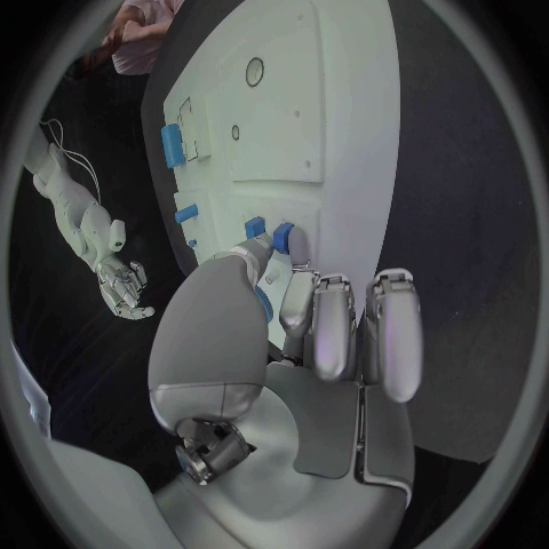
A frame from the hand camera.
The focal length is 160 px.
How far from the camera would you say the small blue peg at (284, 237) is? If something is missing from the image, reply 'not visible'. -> 4.9 inches
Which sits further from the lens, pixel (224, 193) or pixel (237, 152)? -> Pixel (224, 193)
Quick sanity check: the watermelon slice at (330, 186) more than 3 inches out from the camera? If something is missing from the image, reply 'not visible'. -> not visible
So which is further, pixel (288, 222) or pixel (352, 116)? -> Pixel (288, 222)
